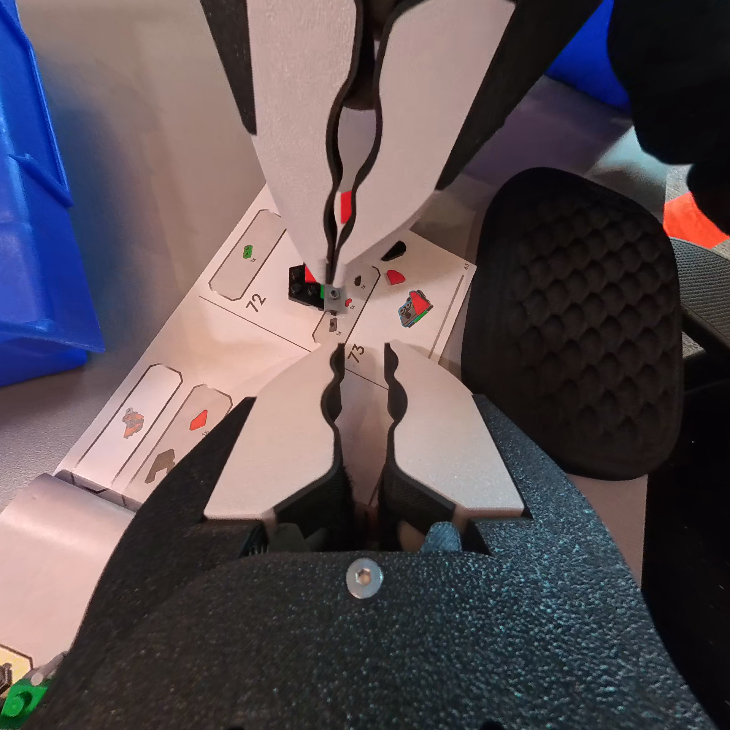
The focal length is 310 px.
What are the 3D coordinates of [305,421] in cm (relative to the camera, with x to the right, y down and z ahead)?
(-1.7, 1.6, 8.6)

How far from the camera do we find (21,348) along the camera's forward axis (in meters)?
0.094

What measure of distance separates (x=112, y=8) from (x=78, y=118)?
0.264 feet

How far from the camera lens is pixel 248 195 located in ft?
0.546

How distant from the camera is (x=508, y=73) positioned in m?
0.078

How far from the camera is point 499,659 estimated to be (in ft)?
0.136

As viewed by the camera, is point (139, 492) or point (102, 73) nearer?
point (139, 492)

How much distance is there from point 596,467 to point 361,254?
0.507 ft

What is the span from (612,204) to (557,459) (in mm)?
164

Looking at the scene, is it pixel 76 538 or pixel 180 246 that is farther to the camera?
pixel 180 246

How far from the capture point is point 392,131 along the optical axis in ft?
0.287

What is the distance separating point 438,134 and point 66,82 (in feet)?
0.688

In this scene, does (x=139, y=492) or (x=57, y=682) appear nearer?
(x=57, y=682)

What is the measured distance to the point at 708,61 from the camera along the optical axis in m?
0.145

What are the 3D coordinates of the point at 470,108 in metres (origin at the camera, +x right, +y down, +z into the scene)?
(0.029, -0.070, 0.083)

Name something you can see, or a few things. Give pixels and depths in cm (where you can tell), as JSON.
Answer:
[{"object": "small gray brick", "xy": [335, 294]}, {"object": "open instruction booklet", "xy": [237, 347], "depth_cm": 14.7}]

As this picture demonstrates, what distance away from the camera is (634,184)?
0.230 metres

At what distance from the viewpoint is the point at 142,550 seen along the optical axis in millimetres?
58
